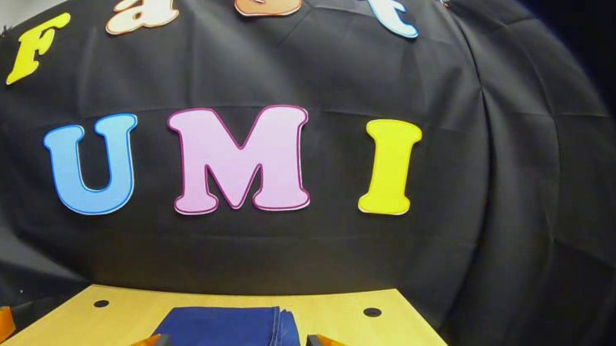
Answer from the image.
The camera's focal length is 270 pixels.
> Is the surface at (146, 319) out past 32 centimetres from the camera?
Yep.
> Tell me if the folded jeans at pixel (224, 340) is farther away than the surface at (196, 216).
Nope.
